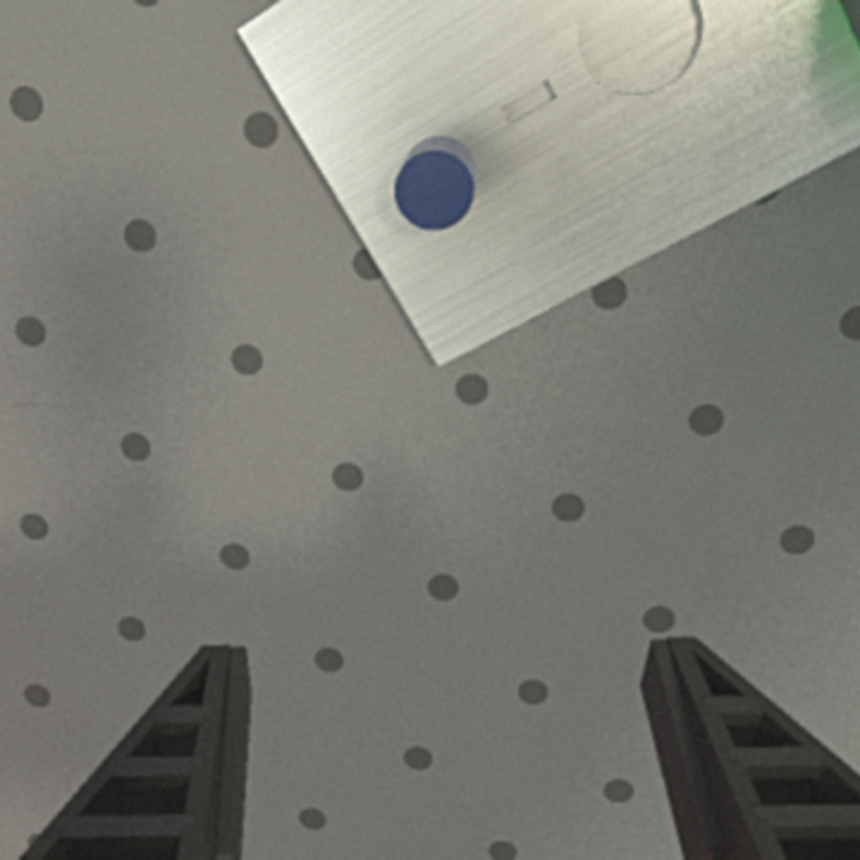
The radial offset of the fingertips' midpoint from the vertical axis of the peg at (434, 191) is 2.6 cm.
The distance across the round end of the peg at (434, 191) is 1.9 cm.
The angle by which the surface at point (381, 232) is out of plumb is 90 deg.
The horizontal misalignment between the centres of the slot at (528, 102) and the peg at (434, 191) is 2.7 cm.
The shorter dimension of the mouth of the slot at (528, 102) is 0.5 cm.
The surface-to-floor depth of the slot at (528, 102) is 0.4 cm.
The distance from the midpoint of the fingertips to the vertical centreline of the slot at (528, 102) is 4.3 cm.
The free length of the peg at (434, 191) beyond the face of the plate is 2.4 cm.
